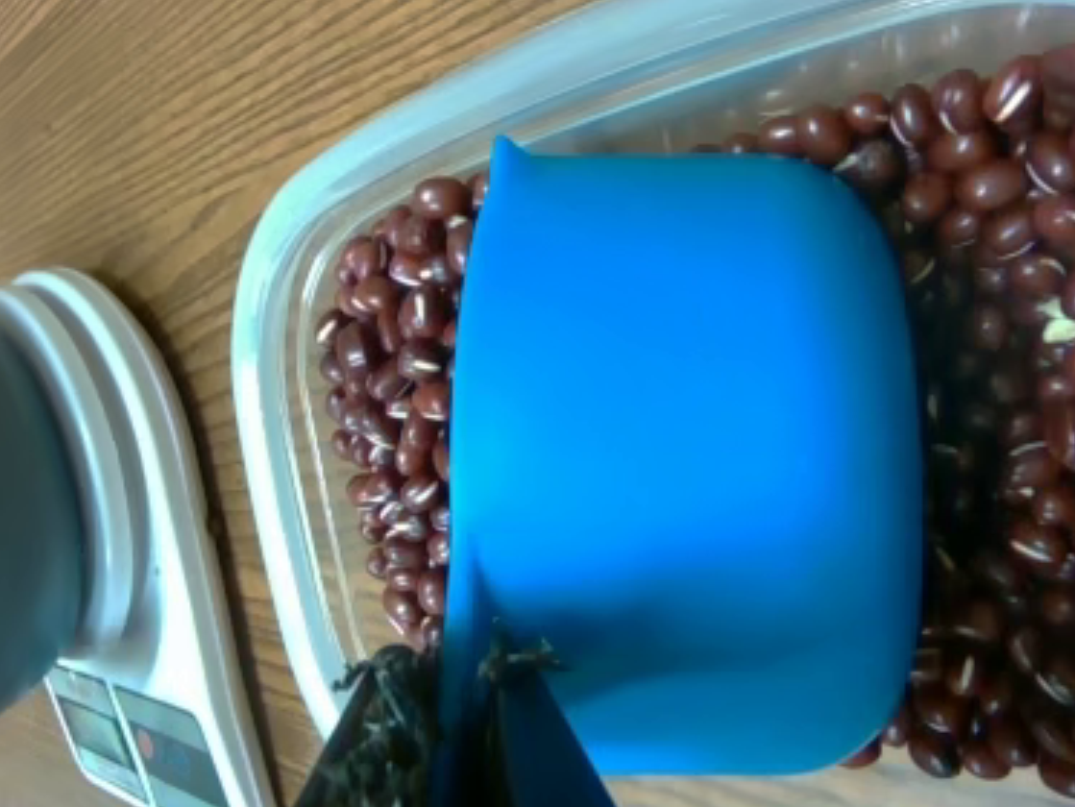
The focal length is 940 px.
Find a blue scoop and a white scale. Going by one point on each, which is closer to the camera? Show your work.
Blue scoop: pixel (693, 479), depth: about 9.1 cm
White scale: pixel (148, 693), depth: about 34.3 cm
Comparison: 9.1 < 34.3
Closer: blue scoop
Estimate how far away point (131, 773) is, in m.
0.377
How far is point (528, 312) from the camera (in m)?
0.097
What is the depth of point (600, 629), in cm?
9.1
